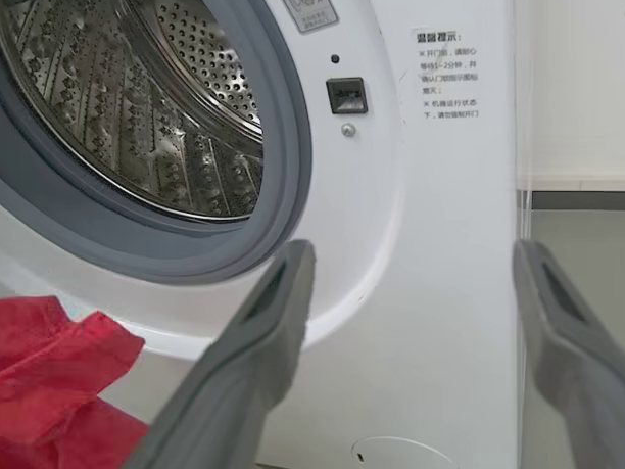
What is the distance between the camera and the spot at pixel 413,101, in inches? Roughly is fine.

11 inches

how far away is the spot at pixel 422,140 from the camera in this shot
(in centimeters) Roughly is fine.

28 centimeters

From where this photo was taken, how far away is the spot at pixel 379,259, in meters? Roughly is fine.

0.36 meters

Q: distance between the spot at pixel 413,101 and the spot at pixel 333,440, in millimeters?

393 millimeters

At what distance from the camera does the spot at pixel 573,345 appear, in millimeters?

78 millimeters

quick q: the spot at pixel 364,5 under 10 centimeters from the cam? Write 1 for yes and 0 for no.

0

